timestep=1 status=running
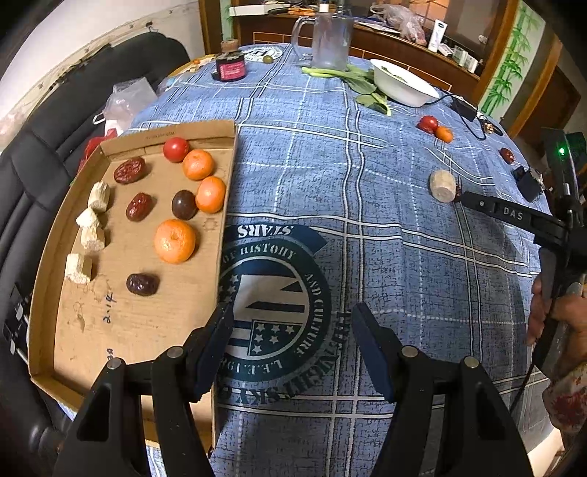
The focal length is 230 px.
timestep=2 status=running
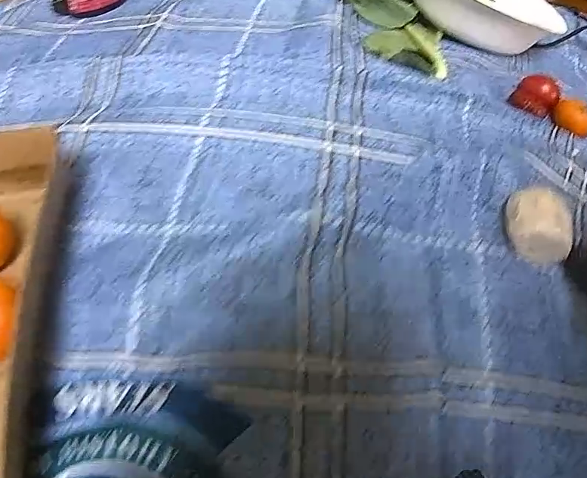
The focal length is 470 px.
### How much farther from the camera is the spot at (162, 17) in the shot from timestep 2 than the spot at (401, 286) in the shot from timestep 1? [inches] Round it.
7

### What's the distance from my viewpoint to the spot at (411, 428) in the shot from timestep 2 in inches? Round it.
6

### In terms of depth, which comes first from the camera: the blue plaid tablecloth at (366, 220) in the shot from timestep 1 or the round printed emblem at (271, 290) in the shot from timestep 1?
round printed emblem

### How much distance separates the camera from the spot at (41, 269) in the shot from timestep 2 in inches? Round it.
7

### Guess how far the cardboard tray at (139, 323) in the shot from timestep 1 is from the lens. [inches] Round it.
6

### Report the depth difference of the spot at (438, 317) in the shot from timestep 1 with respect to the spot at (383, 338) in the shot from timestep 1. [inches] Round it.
4

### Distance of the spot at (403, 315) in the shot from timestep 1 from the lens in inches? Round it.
7

